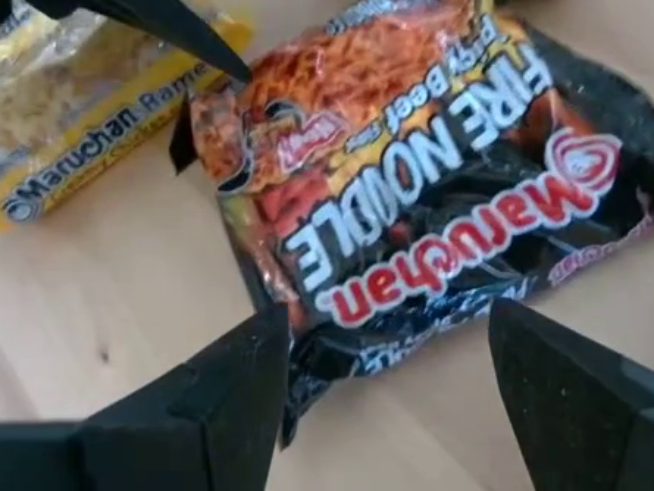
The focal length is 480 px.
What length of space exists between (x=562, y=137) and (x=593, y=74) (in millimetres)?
24

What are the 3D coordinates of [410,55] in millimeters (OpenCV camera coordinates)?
(25, -57, 143)

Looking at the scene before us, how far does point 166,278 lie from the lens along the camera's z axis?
171 millimetres

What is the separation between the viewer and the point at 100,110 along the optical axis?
19.6 centimetres

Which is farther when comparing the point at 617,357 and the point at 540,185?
the point at 540,185

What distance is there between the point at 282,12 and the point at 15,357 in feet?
0.587

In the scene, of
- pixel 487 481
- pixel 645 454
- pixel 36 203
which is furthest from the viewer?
pixel 36 203

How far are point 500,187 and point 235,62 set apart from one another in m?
0.090

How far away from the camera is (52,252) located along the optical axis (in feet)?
0.645

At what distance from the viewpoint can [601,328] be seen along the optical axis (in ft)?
0.417

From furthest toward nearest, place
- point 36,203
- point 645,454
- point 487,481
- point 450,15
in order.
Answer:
point 36,203 > point 450,15 > point 487,481 > point 645,454

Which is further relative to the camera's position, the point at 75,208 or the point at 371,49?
the point at 75,208

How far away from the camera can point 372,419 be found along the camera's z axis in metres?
0.133

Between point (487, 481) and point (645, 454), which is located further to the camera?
point (487, 481)

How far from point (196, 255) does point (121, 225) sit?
0.040 metres

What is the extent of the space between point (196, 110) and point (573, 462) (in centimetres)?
14.6

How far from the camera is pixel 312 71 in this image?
150 mm

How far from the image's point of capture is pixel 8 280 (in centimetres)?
19.8

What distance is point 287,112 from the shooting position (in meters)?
0.149

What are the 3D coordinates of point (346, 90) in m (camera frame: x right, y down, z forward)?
(0.006, -0.047, 0.145)

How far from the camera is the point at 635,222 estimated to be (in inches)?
5.02

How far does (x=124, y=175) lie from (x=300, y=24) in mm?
100

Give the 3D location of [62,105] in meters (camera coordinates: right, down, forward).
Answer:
(-0.104, -0.055, 0.192)
